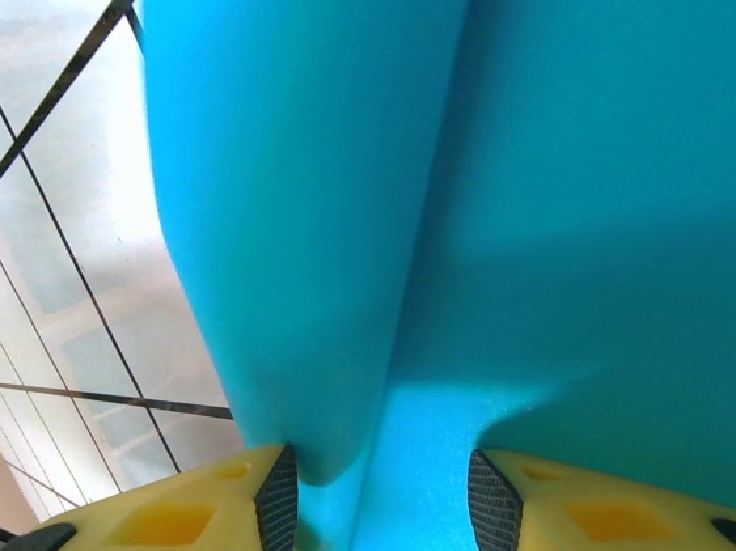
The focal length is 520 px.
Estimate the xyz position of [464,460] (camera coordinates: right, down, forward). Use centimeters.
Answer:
(1.7, 3.3, 9.3)

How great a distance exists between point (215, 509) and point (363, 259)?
0.041m

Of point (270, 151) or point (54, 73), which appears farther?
point (54, 73)

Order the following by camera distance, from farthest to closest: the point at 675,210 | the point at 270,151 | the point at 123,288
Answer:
1. the point at 123,288
2. the point at 270,151
3. the point at 675,210

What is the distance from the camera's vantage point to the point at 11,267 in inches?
9.65

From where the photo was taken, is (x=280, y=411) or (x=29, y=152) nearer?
(x=280, y=411)

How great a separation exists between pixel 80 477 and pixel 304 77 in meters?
0.353

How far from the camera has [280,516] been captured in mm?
83

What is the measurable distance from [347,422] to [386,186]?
4.8 cm

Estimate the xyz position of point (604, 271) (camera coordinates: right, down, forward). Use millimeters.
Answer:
(29, 0, 64)

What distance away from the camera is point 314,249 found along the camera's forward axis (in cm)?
8.2

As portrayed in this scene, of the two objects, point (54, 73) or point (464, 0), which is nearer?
point (464, 0)

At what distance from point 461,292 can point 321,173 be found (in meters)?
0.027

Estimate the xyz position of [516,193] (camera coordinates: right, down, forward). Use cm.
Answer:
(1.9, -1.1, 6.7)

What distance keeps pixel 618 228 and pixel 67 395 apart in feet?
0.949

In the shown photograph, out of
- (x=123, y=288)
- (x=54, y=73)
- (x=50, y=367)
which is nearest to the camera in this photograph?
(x=54, y=73)

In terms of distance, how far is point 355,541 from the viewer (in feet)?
0.418

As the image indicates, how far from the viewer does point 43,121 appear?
0.156 metres

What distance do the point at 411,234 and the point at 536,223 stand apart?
0.020 meters

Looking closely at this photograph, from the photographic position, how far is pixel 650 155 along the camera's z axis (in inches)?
2.19

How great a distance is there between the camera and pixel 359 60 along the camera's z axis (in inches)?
2.63

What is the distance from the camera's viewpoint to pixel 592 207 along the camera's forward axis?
0.202 feet

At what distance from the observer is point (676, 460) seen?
0.067 m
